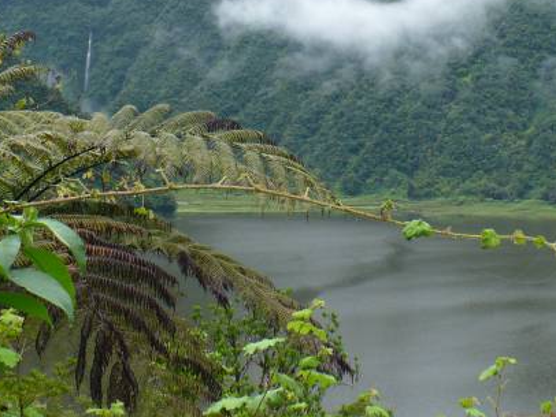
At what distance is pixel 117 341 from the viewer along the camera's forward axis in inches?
124

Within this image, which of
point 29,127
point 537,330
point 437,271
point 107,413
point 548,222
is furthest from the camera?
point 548,222

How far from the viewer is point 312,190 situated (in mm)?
2524

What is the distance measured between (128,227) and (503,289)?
3572 centimetres

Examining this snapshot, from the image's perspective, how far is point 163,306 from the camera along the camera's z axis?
3627mm

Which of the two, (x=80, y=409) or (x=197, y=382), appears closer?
(x=197, y=382)

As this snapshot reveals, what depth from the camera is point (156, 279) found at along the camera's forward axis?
11.0 feet

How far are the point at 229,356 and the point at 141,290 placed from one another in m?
5.07

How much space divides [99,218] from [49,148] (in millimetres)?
427

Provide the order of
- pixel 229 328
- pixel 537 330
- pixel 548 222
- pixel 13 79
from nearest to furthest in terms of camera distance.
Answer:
pixel 13 79
pixel 229 328
pixel 537 330
pixel 548 222

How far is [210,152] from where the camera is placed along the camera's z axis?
11.9ft

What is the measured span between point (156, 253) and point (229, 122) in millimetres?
816

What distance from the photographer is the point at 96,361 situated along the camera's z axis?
3.12 metres

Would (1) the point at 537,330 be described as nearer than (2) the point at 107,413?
No

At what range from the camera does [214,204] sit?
7624 centimetres

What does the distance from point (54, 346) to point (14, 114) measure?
1.19 metres

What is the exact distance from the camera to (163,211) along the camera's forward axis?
52801 mm

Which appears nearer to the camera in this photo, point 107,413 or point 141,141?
point 107,413

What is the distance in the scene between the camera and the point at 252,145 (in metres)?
3.81

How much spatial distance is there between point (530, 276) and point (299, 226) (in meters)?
30.9

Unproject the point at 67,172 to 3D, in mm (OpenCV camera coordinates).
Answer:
(-866, -154, 3320)

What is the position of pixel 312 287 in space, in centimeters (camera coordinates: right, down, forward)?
(160, 350, 3515)

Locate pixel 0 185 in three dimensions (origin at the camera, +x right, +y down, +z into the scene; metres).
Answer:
(-1.03, -0.09, 3.03)
